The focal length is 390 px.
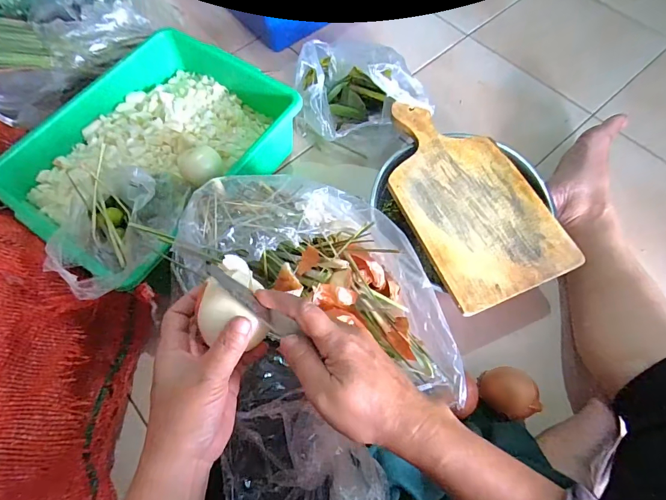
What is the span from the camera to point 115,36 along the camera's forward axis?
0.68m

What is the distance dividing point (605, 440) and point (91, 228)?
67.1cm

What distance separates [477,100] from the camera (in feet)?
2.38

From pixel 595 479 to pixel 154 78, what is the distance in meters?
0.86

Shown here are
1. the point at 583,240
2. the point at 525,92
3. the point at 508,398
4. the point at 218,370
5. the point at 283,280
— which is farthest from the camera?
the point at 525,92

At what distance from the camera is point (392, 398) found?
26.4cm

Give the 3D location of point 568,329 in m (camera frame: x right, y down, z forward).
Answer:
(0.333, 0.112, 0.545)

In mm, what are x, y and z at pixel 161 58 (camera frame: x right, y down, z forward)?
(-295, -329, 663)

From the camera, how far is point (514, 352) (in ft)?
1.78

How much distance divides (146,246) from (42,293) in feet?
0.45

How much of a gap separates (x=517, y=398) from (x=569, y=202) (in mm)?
296

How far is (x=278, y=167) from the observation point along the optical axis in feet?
2.21

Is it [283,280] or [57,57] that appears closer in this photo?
[283,280]

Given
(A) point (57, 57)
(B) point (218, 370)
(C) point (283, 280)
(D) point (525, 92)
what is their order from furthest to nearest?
(D) point (525, 92)
(A) point (57, 57)
(C) point (283, 280)
(B) point (218, 370)

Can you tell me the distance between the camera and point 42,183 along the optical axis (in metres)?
0.59

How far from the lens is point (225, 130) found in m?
0.63

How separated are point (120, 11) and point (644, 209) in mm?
951

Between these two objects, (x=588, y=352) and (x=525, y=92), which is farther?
(x=525, y=92)

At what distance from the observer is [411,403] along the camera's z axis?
0.27m

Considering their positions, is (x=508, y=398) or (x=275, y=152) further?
(x=275, y=152)

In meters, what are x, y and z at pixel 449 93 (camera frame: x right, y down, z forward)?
(0.224, -0.300, 0.737)

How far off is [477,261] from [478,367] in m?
0.15

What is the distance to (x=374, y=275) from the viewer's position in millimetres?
435
